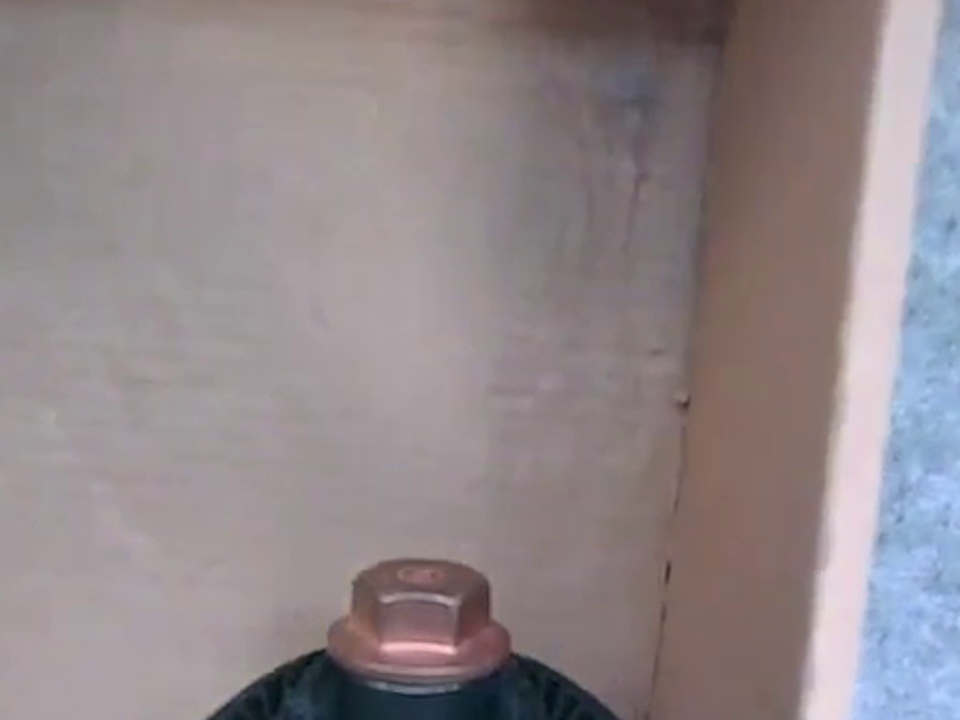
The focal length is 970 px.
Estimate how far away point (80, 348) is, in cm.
15.5
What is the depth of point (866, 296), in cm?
9.0
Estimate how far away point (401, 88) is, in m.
0.15
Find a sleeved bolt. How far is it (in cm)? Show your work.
Location: (412, 626)
Opposite edges: (420, 560), (420, 678)
Span in the image = 678 - 560 = 118 px
Real span ≈ 1.5 cm
Depth = focal length · real span / span in the image = 970 · 1.5 / 118 = 12.3 cm
